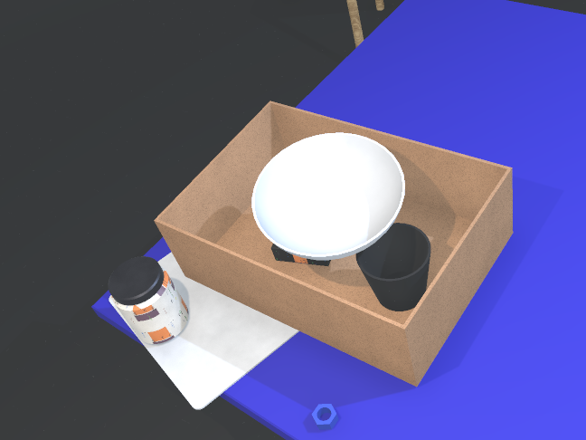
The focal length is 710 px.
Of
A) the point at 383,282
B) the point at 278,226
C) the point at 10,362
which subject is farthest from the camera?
the point at 10,362

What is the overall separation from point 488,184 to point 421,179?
10.4 centimetres

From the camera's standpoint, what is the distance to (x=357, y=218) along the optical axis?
0.900 meters

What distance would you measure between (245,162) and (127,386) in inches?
33.10

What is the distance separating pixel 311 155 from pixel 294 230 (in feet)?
0.349

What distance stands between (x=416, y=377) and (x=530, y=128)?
1.531ft

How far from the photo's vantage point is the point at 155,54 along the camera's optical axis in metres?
2.654

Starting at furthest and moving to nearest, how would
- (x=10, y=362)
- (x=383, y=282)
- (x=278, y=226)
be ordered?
1. (x=10, y=362)
2. (x=278, y=226)
3. (x=383, y=282)

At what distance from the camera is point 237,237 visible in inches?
41.20

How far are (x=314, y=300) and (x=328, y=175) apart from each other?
19.8 centimetres

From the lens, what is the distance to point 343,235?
0.889m

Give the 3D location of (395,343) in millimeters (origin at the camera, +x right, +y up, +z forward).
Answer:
(112, -135, 769)

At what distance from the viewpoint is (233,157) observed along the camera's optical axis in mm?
1023

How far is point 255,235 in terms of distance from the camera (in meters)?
1.040

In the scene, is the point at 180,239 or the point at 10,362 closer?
the point at 180,239

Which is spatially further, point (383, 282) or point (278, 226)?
point (278, 226)

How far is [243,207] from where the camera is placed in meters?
1.077

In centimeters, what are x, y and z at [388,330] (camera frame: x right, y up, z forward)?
(10.2, -11.8, 75.6)

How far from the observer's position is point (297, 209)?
92.6 centimetres

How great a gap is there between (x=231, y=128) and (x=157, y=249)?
121.5cm

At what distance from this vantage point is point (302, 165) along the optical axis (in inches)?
36.97

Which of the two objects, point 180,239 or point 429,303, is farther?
point 180,239

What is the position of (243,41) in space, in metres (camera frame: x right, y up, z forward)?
(-0.177, 0.643, 2.578)
